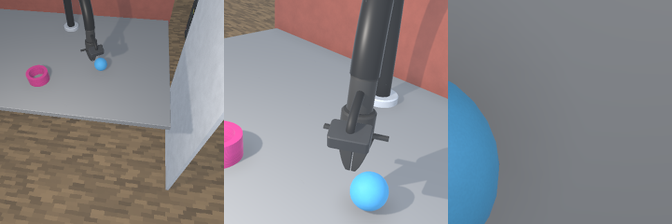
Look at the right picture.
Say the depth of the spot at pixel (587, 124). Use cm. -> 16.6
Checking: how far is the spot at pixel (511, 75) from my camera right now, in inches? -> 6.2
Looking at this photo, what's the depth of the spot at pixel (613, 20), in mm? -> 156
